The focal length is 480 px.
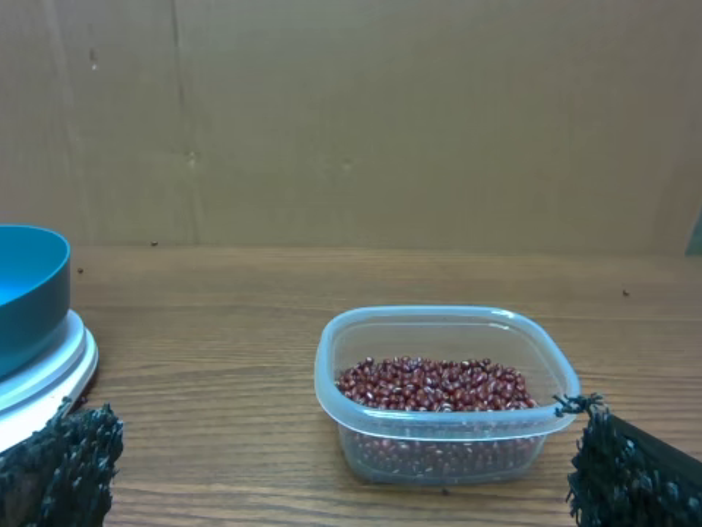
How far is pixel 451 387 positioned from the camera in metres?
0.317

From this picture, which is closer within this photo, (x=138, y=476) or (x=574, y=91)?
(x=138, y=476)

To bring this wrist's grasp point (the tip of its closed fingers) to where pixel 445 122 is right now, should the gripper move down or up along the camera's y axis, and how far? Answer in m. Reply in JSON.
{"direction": "up", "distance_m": 0.201}

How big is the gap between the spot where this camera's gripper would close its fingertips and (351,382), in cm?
23.6

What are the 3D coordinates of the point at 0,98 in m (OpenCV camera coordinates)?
(-0.408, -0.192, 0.550)

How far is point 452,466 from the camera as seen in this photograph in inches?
11.11

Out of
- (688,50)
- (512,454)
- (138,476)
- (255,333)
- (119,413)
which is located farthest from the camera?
(688,50)

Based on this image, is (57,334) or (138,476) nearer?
(138,476)

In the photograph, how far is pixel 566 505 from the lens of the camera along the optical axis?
0.290 m

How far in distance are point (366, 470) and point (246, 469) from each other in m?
0.079

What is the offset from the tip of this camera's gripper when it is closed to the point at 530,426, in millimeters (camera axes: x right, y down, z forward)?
(97, 54, 162)

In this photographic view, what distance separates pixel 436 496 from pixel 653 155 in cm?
50.5

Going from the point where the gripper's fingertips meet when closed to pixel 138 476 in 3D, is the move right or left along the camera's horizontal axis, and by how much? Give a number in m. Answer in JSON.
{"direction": "left", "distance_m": 0.136}

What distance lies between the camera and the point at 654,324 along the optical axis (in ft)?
1.566

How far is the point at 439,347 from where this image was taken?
358 mm

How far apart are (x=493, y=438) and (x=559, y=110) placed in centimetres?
43.8

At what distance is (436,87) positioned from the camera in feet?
1.781

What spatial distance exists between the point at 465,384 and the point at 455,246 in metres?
0.329

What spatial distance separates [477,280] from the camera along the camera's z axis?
0.555 m

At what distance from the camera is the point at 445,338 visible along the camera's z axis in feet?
1.168

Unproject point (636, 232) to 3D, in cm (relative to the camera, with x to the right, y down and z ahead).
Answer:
(37.5, -4.1, 61.8)

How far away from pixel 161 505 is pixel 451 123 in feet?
1.562

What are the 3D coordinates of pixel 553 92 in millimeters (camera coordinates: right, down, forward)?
(234, -197, 544)

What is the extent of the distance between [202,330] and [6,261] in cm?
17.2

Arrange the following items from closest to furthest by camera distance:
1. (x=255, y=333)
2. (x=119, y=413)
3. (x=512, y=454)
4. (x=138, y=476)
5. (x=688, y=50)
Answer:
(x=512, y=454) → (x=138, y=476) → (x=119, y=413) → (x=255, y=333) → (x=688, y=50)

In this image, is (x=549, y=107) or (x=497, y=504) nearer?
(x=497, y=504)

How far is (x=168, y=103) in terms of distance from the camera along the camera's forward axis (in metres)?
0.552
